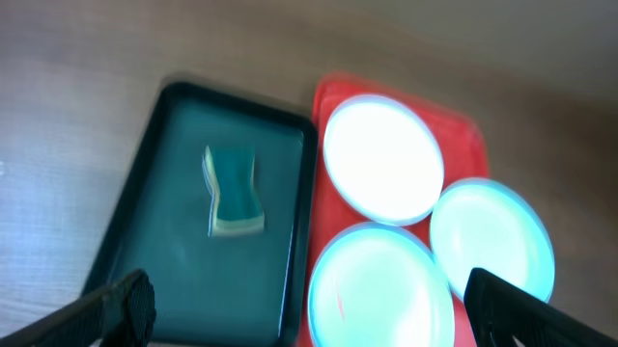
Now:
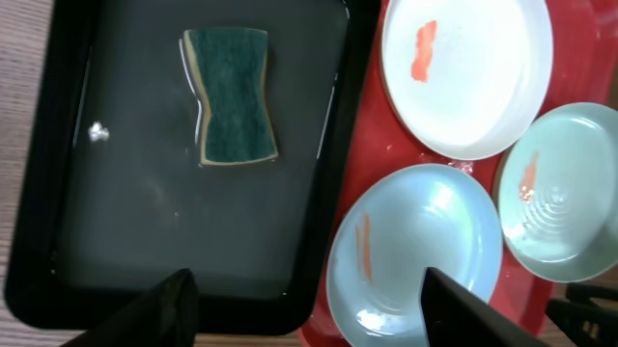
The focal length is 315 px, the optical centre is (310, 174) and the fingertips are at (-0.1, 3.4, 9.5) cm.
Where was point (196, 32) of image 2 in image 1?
[214, 149]
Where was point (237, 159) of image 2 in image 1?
[238, 219]
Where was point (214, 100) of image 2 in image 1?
[223, 188]
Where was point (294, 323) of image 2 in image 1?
out of view
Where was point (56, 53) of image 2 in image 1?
[137, 162]
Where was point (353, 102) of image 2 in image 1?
[309, 186]
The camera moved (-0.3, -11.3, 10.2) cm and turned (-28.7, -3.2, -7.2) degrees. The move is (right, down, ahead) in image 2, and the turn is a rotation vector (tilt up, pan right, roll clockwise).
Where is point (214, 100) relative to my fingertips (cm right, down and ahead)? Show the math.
Match in image 1: (223, 188)
Lens distortion: small
Without the rotation = (223, 188) rotated by (28.7, 3.2, 7.2) degrees = (242, 9)
Parallax in y = 9 − 100 = -91 px
Pixels from centre = 9 − 174 = -165 px
Depth = (focal length × move down − pixels from centre × move ahead) / parallax = (315 × (-11.3) − (-165) × 10.2) / (-91) = (-3559.5 − (-1683)) / (-91) = -1876.5 / (-91) = 20.6 cm
Right of the camera = (x − centre x) × depth / focal length = (214 − 310) × 20.6 / 315 = -6.3 cm
Down from the camera = (y − centre y) × depth / focal length = (100 − 174) × 20.6 / 315 = -4.8 cm
From the fingertips = (right, down, depth) − fingertips = (-6.3, -4.8, 20.6) − (-0.1, 3.4, 9.5) = (-6.2, -8.2, 11.1) cm
Between the fingers? no
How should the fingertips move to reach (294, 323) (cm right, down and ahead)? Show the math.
Match in image 1: out of view, so can't triangulate
Estimated depth ≈ 23.8 cm
Right of the camera = (x − centre x) × depth / focal length = (294 − 310) × 23.8 / 315 = -1.2 cm
Down from the camera = (y − centre y) × depth / focal length = (323 − 174) × 23.8 / 315 = 11.3 cm
From the fingertips = (right, down, depth) − fingertips = (-1.2, 11.3, 23.8) − (-0.1, 3.4, 9.5) = (-1.1, 7.9, 14.3) cm
Between the fingers? no
